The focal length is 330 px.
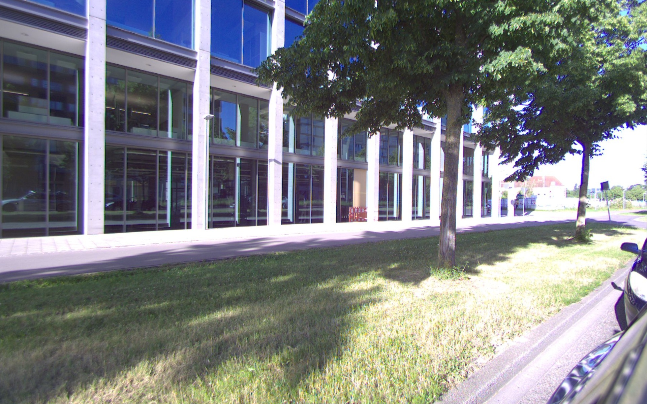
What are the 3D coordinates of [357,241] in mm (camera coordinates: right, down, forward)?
(1311, 1451, 11617)

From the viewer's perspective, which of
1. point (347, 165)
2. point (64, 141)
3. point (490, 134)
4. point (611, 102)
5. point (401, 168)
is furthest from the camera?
point (401, 168)

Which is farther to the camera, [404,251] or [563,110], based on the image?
[563,110]

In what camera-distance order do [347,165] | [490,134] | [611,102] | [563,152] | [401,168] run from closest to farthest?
[611,102] < [490,134] < [563,152] < [347,165] < [401,168]

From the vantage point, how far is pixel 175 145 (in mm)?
15048

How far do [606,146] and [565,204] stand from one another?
44613 mm

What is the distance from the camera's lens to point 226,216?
902 inches

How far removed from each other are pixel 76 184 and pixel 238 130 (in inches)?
333

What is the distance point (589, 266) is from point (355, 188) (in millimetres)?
16247

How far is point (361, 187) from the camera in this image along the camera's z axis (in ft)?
76.3

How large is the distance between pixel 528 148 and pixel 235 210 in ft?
44.0

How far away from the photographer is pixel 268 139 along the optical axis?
54.2 ft

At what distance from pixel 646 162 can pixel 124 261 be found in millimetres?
53678

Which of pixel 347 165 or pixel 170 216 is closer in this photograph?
pixel 170 216

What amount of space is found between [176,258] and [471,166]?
32.1 metres

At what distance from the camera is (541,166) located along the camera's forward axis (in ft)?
45.5

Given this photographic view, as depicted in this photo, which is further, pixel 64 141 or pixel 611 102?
pixel 64 141

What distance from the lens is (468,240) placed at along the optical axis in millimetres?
11668

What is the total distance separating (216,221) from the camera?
18.4 meters

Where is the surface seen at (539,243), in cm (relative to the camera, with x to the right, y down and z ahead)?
(757, 150, 1149)

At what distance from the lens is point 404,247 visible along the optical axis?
9786mm

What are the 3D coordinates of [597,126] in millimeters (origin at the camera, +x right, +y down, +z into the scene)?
(10199, -2531, 12255)

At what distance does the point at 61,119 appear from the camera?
12.7 meters
